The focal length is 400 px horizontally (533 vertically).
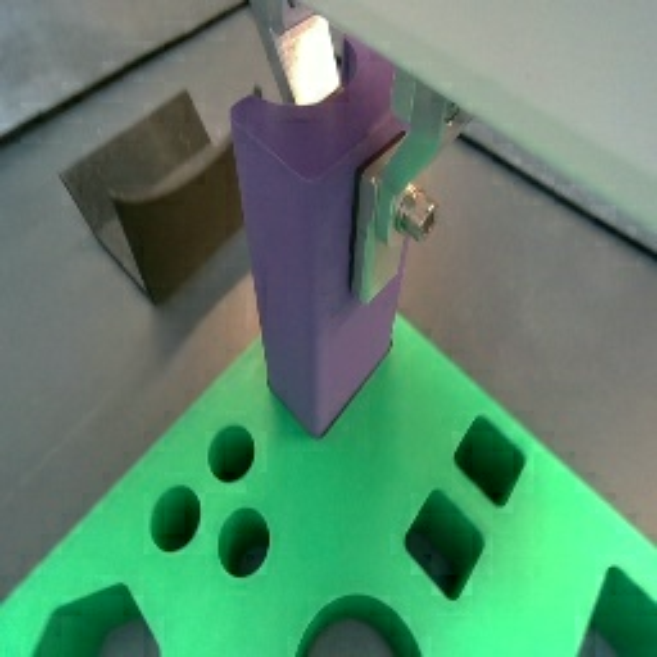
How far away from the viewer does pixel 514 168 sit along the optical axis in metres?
0.356

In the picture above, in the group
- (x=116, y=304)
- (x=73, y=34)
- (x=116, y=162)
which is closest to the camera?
(x=116, y=304)

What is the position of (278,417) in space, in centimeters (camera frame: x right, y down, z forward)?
(-2.1, 3.2, 19.8)

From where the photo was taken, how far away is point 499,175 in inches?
14.06

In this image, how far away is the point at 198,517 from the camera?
0.197 meters

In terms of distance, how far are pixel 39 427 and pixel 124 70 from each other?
1.035 feet

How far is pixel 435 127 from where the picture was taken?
0.313 feet

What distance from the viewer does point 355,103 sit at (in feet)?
0.393

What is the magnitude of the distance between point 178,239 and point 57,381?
10.6cm

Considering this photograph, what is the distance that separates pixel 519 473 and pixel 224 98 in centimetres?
37.5

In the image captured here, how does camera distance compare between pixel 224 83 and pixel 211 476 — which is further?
pixel 224 83

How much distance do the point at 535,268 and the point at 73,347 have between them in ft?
1.120

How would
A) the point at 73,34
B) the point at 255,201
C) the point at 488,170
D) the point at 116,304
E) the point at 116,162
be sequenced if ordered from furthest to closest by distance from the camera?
the point at 73,34, the point at 488,170, the point at 116,162, the point at 116,304, the point at 255,201

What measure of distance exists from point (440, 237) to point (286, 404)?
0.188 meters

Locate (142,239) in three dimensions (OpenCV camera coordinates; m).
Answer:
(-0.116, -0.044, 0.260)

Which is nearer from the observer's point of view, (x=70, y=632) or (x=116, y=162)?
(x=70, y=632)

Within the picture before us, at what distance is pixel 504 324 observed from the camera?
11.18 inches

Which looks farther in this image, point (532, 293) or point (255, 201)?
point (532, 293)

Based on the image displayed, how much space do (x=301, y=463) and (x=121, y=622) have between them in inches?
4.22

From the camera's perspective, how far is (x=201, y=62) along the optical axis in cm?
44.2

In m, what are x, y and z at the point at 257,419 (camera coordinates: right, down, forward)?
(-0.031, 0.033, 0.197)

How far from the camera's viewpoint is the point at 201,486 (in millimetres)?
182

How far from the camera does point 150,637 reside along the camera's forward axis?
19.6 cm
